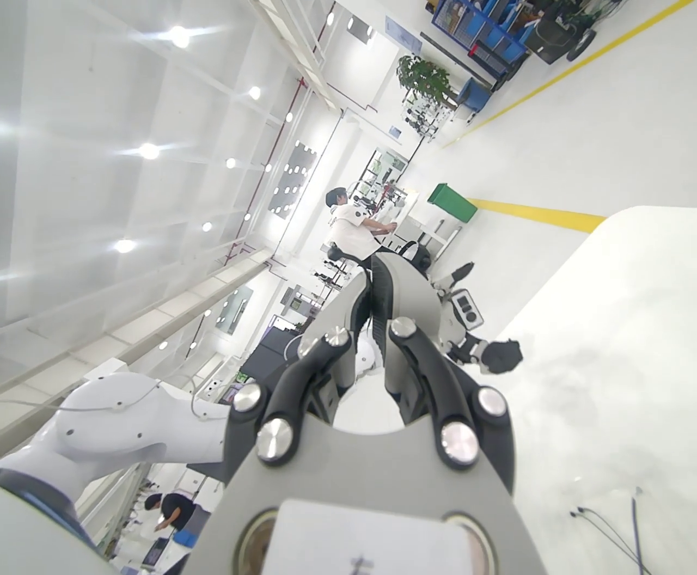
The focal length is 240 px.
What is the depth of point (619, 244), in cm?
40.8
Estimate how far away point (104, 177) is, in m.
3.406
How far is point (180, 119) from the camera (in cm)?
394.3
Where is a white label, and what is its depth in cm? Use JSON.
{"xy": [316, 538], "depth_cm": 4.3}
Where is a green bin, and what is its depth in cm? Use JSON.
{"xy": [444, 196], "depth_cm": 254.9}
